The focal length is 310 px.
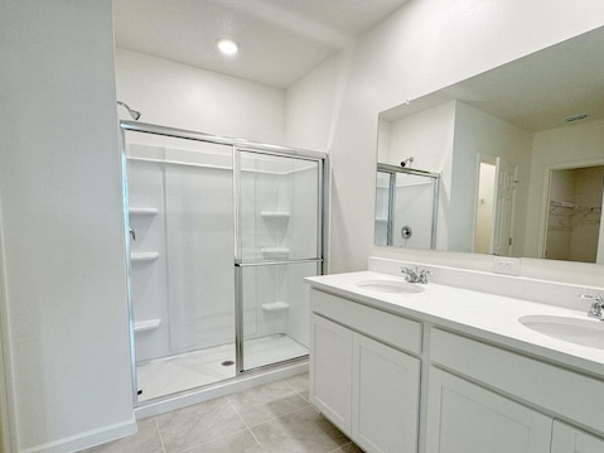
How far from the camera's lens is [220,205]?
3009mm

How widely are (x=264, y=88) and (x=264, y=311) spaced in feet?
6.96

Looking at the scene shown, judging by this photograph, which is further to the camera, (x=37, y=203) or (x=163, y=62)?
(x=163, y=62)

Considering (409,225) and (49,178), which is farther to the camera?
(409,225)

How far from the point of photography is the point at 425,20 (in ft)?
6.06

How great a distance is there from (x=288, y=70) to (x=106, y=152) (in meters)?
1.73

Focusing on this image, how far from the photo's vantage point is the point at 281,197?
116 inches

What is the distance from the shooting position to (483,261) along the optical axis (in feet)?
5.10

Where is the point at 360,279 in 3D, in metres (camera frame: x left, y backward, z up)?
(-0.37, -1.87, -0.33)

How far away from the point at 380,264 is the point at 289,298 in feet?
3.84

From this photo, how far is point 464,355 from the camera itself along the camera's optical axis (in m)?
0.99

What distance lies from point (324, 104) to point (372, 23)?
0.69m

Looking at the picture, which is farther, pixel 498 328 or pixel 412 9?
pixel 412 9

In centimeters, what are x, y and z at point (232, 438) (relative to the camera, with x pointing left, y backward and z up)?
(38, -172, -121)

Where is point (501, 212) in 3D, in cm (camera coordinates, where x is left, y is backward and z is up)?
(-101, -150, 7)

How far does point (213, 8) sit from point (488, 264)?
2.25 m

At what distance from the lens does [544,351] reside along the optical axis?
766mm

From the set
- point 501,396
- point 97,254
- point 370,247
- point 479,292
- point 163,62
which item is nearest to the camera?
point 501,396

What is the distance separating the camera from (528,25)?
138cm

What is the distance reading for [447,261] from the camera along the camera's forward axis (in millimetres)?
1740

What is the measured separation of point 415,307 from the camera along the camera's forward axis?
1.17 metres

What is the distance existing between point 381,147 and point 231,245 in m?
1.66

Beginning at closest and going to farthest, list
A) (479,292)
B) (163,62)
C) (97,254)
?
(479,292)
(97,254)
(163,62)
